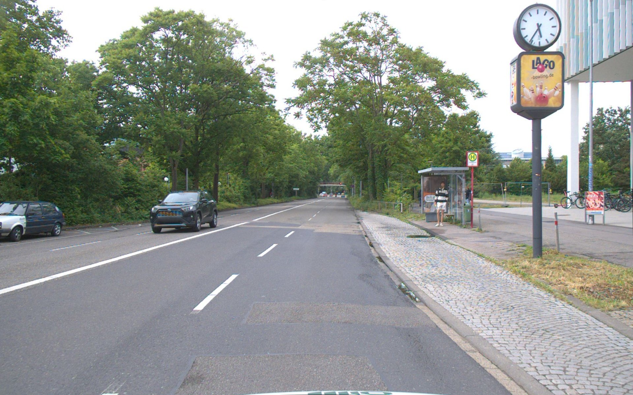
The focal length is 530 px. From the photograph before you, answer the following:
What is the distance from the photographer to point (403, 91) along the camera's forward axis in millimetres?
41665

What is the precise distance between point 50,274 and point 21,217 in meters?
11.2

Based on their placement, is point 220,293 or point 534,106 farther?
point 534,106

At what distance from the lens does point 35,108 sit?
2222cm

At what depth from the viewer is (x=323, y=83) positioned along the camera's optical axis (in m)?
46.6

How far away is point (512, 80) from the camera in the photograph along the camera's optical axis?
11.9 metres

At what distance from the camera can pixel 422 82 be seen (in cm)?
4780

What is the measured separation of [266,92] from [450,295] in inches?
1474

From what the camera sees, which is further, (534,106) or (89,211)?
(89,211)

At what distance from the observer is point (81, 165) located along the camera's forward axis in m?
26.0

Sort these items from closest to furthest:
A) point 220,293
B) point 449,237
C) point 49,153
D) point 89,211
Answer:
point 220,293 → point 449,237 → point 49,153 → point 89,211

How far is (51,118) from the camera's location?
2190 cm

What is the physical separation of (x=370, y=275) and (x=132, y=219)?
23590mm

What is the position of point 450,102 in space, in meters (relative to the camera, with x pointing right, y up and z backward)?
(11.16, 7.57, -46.03)

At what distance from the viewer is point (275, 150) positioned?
71.1 meters

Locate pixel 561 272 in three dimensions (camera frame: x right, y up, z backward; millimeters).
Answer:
(4240, -1319, -9420)

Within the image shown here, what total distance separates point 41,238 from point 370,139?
101ft

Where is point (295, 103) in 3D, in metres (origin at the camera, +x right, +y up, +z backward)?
(-2.29, 7.53, -46.40)

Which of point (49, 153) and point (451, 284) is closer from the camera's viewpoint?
point (451, 284)

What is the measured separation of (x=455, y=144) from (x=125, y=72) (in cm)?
3458

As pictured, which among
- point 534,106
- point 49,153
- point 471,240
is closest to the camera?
point 534,106

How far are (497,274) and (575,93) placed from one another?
1143 inches

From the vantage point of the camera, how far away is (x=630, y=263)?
35.2 ft
